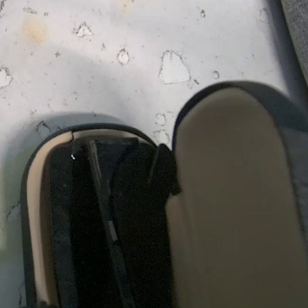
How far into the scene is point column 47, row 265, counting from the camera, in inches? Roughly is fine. About 4 in.
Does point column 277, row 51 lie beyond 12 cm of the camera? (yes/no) Yes.
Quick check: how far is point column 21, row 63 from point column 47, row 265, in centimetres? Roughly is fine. About 7 cm.
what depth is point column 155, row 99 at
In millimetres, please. About 163 mm.
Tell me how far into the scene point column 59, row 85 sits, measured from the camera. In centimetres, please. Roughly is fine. About 13 cm.
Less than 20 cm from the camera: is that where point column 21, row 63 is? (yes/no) Yes.
